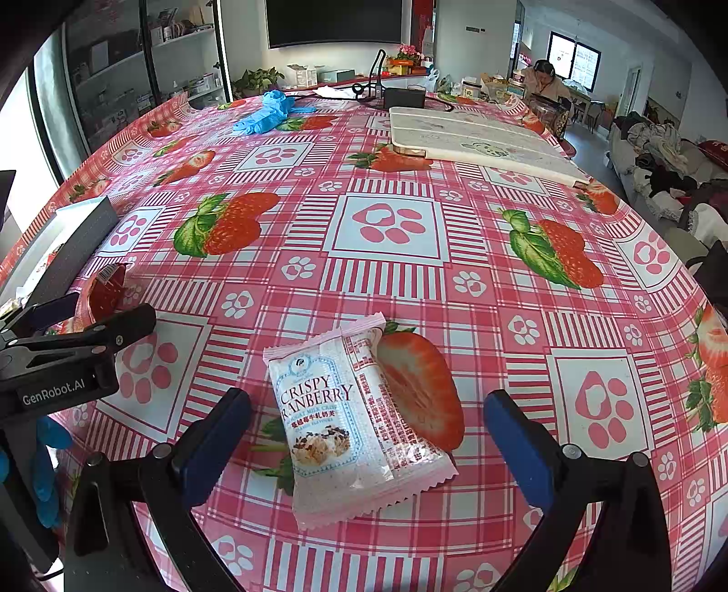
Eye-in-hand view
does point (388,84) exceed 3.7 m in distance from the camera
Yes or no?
No
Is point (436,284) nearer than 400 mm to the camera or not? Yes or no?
Yes
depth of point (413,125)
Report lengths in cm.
The depth is 28.5 cm.
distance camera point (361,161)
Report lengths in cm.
It's 23.8 cm away.
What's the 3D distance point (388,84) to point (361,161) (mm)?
I'd say 2981 mm.
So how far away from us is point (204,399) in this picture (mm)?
About 111 mm.
